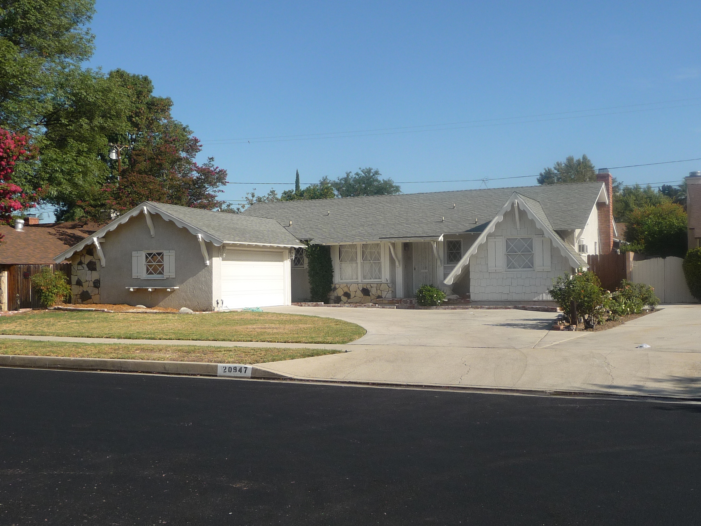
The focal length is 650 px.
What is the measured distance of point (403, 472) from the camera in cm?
561

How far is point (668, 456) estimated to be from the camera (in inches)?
233

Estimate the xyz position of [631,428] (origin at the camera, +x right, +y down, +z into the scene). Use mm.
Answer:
(3036, 1789, 7035)

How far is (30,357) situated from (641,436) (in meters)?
11.0

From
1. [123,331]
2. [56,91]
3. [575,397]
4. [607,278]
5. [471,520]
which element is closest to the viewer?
[471,520]

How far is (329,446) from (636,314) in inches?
623

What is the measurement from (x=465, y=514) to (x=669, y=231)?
30611mm

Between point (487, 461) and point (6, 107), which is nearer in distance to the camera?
point (487, 461)

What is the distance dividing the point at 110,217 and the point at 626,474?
1367 inches

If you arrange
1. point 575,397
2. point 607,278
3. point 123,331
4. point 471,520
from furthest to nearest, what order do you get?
point 607,278 > point 123,331 > point 575,397 > point 471,520

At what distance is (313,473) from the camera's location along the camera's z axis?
18.4 feet

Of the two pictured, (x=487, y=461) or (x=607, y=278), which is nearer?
(x=487, y=461)

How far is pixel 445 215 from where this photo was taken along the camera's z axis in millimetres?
28000

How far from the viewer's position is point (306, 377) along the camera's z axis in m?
10.7

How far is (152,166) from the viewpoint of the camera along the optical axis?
118 ft

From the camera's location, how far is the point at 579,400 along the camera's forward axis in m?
8.71

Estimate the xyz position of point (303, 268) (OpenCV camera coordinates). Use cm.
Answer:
(-211, 26, 2908)

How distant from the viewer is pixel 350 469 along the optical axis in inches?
225

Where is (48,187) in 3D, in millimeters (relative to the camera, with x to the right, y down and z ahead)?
(-14198, -3554, 30609)

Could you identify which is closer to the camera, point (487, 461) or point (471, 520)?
point (471, 520)

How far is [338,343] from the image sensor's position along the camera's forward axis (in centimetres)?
1391

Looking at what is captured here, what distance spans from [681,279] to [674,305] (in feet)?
7.23

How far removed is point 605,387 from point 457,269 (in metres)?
14.5
